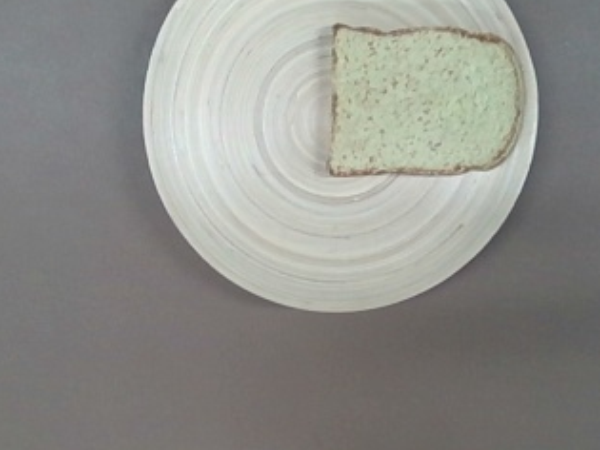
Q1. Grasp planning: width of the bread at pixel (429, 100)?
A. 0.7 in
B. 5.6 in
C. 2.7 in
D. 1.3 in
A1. B

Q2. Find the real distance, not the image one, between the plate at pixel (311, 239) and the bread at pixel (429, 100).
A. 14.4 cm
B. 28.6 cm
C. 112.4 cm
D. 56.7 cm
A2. A

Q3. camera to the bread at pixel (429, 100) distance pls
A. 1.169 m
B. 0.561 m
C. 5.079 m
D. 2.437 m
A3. B

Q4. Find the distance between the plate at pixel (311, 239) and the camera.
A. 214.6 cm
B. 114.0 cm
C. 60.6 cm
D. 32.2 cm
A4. C

